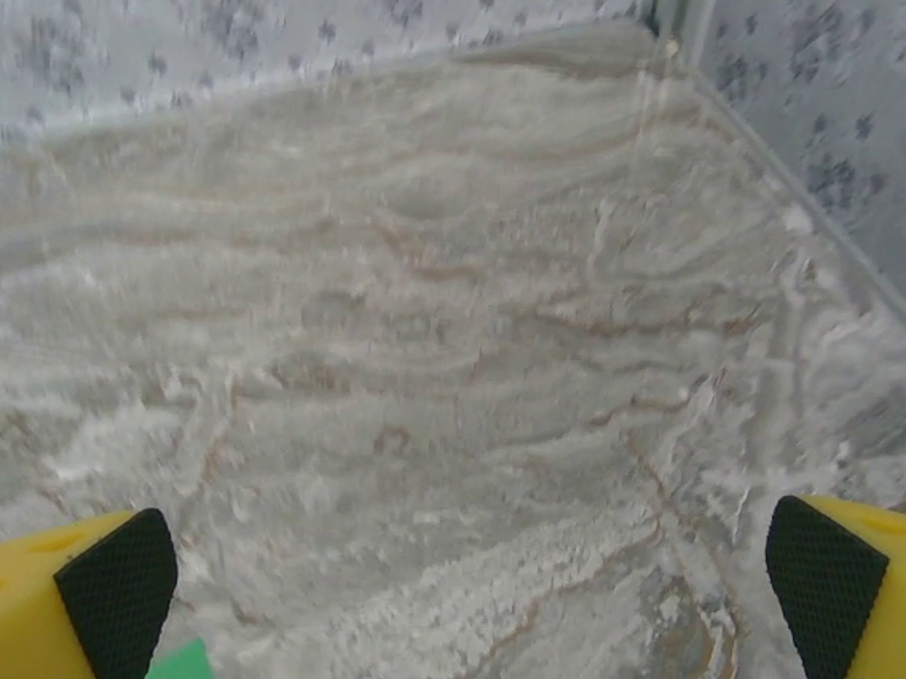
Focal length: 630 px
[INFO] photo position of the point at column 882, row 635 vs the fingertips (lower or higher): lower
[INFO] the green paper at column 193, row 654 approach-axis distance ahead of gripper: 72 millimetres
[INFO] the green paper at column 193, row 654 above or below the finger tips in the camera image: below
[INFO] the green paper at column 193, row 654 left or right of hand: left
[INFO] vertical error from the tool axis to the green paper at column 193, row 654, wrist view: down by 132 millimetres
